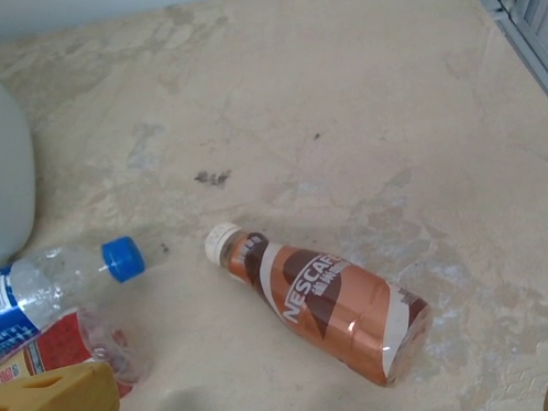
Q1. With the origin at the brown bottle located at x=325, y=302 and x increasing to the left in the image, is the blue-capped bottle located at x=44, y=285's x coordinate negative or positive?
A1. positive

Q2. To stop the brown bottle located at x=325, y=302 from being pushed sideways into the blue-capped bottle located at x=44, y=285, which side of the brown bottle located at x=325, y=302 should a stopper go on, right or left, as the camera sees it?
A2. left

